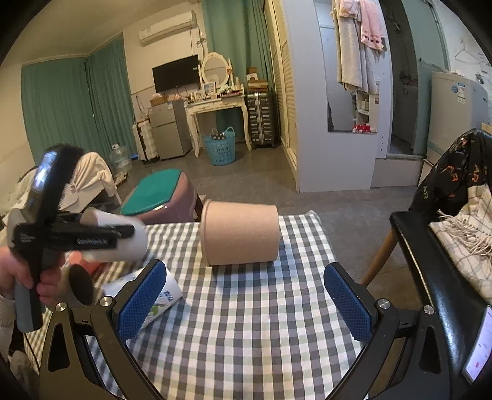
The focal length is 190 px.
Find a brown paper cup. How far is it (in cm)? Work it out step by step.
Position in the image: (240, 237)
Edge pixels: (199, 233), (279, 227)
Apparent size = sqrt((279 - 199)^2 + (233 - 227)^2) = 80 px
Actual size: about 9.0 cm
Distance = focal length * actual size / apparent size = 190 * 9.0 / 80 = 21.4 cm
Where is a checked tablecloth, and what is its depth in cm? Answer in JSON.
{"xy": [246, 323], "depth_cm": 17.9}
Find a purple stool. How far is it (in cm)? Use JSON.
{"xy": [160, 197], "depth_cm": 55.5}
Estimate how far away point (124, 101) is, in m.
2.37
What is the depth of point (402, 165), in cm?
113.4
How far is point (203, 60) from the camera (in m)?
1.99
